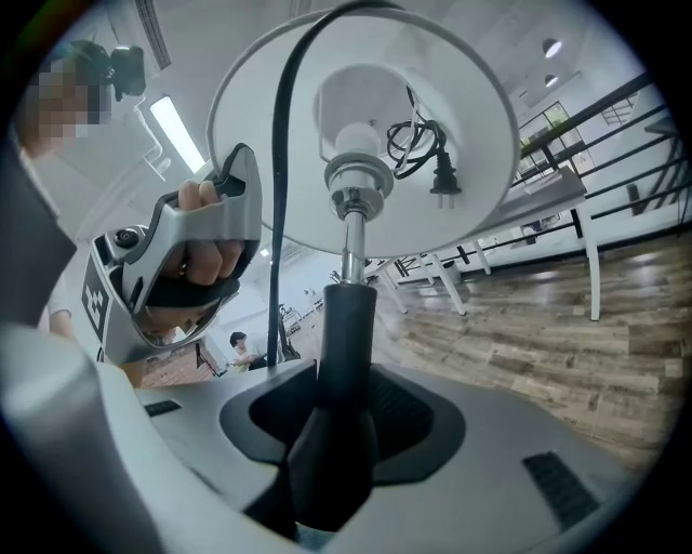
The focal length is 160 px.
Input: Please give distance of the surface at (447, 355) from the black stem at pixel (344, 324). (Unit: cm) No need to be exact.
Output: 143 cm
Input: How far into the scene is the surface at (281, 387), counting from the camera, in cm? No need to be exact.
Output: 6 cm
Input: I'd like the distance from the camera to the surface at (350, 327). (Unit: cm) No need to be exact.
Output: 9 cm
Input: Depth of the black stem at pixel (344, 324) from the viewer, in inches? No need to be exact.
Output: 3 in
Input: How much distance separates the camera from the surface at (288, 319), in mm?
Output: 4782 mm
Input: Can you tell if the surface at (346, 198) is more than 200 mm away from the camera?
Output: Nope
